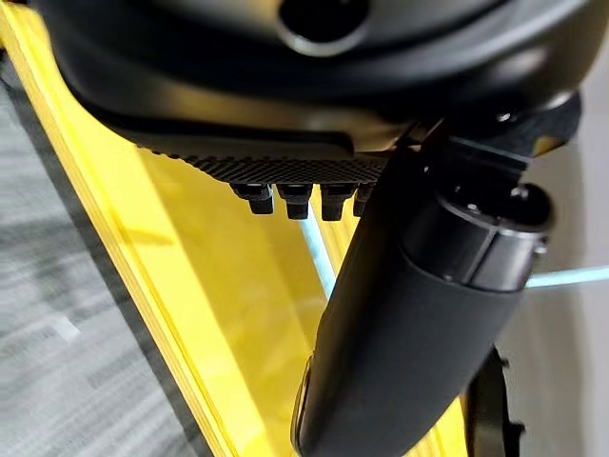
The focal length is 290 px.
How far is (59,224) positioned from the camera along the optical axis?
543mm

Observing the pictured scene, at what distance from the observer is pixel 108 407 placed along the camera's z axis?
55.8cm

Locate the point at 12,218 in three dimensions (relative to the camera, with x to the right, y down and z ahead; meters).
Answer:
(-0.526, -0.036, 0.489)

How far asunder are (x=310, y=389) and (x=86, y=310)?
0.641m

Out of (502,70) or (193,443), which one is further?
(193,443)

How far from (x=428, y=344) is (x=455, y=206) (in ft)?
0.121

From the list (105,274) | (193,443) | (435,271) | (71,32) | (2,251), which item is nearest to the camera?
(71,32)

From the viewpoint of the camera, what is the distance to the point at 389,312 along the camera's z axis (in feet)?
0.241

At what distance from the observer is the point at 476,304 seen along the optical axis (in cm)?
6.8

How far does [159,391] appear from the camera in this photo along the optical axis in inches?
25.27

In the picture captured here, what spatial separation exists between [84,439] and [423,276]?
729 mm

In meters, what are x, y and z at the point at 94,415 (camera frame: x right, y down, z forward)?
(-0.421, 0.330, 0.538)

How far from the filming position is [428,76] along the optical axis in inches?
1.94

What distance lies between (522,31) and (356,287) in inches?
2.38

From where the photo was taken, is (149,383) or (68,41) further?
(149,383)

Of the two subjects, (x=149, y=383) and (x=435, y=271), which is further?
(x=149, y=383)

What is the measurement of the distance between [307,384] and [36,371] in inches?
24.54

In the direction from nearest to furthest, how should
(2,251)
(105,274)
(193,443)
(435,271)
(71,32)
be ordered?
1. (71,32)
2. (435,271)
3. (2,251)
4. (105,274)
5. (193,443)

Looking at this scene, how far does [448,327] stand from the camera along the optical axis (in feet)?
0.235

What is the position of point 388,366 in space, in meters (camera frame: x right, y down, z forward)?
(0.020, 0.035, 0.081)

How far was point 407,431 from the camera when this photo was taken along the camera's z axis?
9.0 cm

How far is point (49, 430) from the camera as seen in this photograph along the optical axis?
478 mm

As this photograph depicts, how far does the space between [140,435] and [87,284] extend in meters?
0.332
